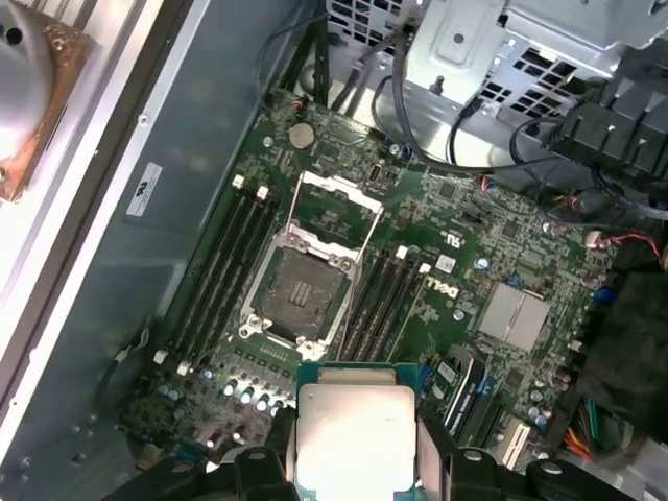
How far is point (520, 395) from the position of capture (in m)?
0.33

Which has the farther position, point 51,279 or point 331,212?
point 331,212

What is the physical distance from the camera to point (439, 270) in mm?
329

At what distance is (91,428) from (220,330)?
0.353 ft

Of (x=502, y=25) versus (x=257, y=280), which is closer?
(x=502, y=25)

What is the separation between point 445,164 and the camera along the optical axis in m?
0.32

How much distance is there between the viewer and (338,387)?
0.15 meters

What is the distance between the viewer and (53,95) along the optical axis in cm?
34.9

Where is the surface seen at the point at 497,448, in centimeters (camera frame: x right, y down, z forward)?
(12.8, 15.0, 32.0)

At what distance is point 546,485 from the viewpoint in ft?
0.32

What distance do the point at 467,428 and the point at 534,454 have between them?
5.7 cm

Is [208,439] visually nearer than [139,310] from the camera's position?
No

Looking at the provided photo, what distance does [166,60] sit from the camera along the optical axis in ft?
0.59

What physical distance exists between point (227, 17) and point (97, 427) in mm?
271

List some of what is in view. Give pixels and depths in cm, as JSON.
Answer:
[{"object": "cpu socket", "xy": [302, 292], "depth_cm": 32.8}]

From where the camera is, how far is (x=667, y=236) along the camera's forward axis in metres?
0.30

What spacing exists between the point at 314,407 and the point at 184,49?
16.0cm

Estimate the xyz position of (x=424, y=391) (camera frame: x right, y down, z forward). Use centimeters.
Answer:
(6.8, 10.1, 30.6)
